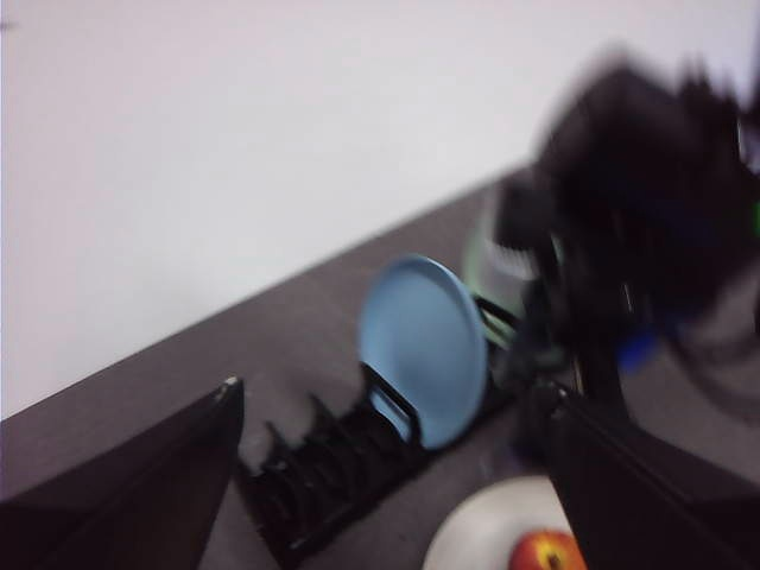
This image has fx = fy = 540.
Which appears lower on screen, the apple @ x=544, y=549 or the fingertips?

the apple @ x=544, y=549

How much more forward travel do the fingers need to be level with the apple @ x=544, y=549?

19.4 cm

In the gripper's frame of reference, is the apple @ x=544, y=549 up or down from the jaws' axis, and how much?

25.3 cm down

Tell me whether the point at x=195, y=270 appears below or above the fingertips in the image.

above

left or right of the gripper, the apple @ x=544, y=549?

right

